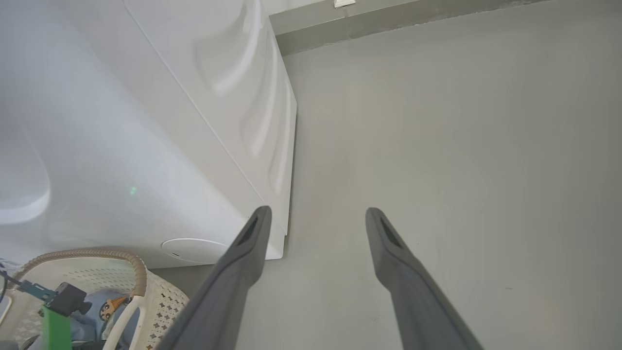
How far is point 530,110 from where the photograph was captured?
43.7 centimetres

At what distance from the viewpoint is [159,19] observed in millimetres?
167

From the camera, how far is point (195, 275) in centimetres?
38.7

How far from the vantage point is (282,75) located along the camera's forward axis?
0.500 metres

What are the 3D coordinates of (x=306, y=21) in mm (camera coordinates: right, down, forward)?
(-10, -507, 777)

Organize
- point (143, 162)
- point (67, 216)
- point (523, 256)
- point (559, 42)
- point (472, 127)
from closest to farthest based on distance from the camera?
point (143, 162)
point (67, 216)
point (523, 256)
point (472, 127)
point (559, 42)

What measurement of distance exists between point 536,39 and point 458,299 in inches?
26.98

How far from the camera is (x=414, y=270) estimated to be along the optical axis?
0.237 ft

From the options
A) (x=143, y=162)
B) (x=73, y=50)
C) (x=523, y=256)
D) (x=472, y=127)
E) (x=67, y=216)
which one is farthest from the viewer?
(x=472, y=127)

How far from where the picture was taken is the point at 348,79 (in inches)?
25.91

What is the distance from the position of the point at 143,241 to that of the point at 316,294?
24.3cm

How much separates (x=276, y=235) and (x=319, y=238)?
0.081 meters

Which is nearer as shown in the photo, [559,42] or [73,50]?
[73,50]

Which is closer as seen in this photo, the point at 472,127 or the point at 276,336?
the point at 276,336

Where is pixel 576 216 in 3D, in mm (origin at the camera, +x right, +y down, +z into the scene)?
(362, 55, 306)

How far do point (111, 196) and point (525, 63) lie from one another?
0.791 metres

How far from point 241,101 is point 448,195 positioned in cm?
33.7

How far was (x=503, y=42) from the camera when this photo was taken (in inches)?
23.33

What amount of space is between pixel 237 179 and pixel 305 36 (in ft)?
2.269

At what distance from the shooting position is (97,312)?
362 millimetres

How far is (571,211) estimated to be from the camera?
31.2 centimetres

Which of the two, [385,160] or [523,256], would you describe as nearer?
[523,256]

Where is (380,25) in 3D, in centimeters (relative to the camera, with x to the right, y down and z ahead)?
(23.0, -48.6, 75.9)
